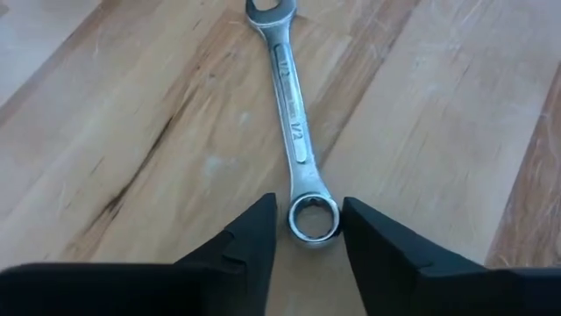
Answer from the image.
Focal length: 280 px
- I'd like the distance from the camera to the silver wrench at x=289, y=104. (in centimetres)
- 12.5 cm
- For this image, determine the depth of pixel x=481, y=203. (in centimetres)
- 11.1 cm
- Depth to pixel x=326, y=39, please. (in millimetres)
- 139 mm
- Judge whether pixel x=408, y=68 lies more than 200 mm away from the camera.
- No
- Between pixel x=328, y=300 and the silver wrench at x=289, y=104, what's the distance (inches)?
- 3.2 in
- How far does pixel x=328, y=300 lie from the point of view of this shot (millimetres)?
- 104 mm
